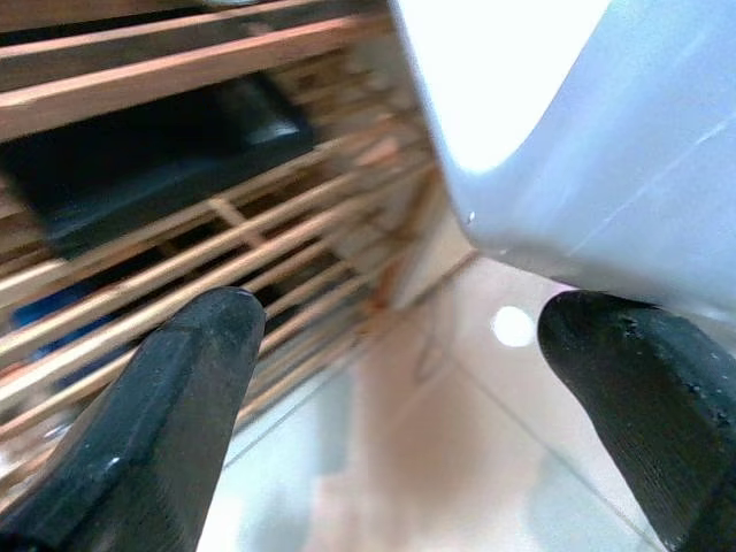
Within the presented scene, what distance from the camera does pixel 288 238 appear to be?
37.4 cm

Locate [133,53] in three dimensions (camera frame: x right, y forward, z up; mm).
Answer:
(-96, 187, 90)

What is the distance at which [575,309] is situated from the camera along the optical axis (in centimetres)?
8.8

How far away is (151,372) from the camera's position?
0.211ft

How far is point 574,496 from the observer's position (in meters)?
0.726

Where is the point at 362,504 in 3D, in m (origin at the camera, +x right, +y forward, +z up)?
(-0.007, 0.671, -0.341)

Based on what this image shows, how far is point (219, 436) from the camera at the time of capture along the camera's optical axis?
0.079 meters

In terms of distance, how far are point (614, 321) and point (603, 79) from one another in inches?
1.54

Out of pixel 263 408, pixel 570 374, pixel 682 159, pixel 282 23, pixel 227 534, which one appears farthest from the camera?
pixel 263 408

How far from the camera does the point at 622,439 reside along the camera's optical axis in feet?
0.253

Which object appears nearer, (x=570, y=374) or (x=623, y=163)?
(x=623, y=163)

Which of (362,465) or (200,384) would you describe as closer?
(200,384)

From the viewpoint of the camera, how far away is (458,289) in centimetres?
91.1

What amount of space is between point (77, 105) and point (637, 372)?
0.205 metres

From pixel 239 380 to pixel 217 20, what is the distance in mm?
190

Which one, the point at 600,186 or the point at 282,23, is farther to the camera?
the point at 282,23

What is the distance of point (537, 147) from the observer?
6.5 centimetres

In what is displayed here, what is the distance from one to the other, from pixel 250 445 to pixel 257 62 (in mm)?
594

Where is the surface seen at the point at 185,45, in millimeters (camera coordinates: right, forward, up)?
(-80, 201, 100)

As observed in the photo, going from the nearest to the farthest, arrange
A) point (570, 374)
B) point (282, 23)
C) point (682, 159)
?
point (682, 159)
point (570, 374)
point (282, 23)

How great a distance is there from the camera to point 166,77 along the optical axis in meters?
0.196

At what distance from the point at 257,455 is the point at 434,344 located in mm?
354

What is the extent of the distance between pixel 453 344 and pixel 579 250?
0.797 metres
